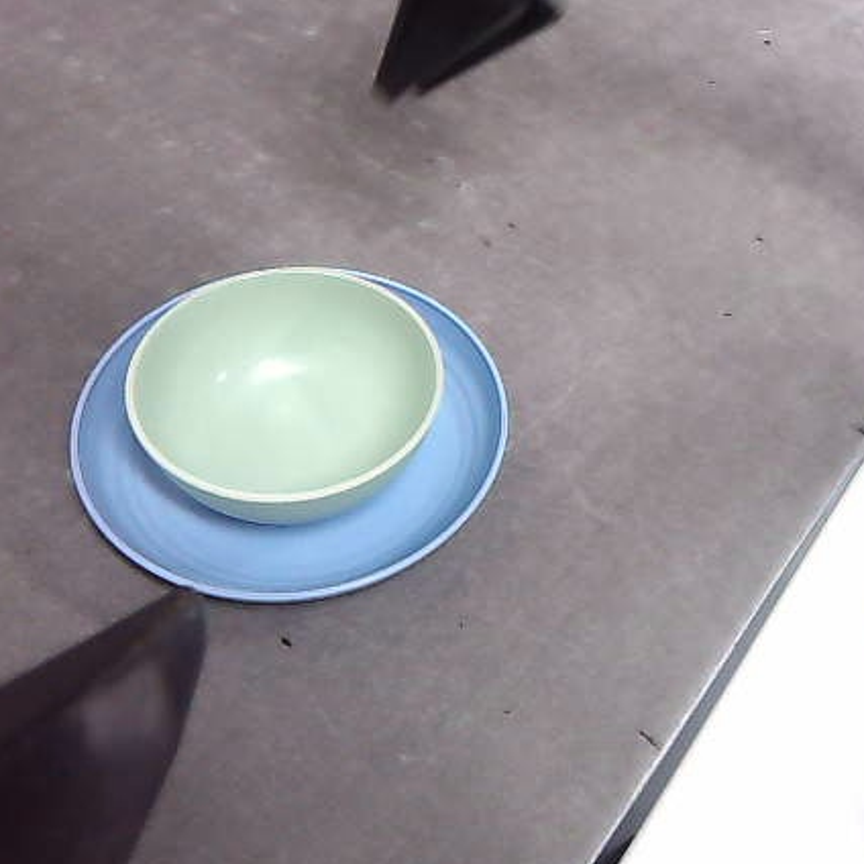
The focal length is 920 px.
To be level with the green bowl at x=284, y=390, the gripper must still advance 0.347 meters.
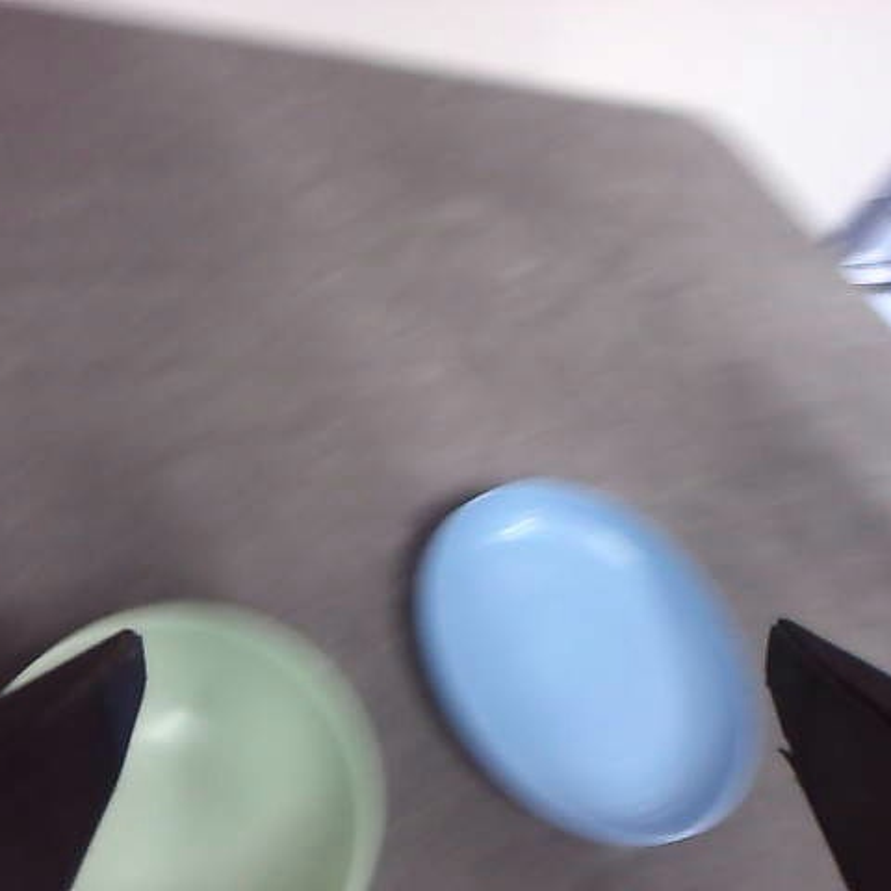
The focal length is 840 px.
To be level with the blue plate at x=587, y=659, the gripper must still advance 0.295 meters.
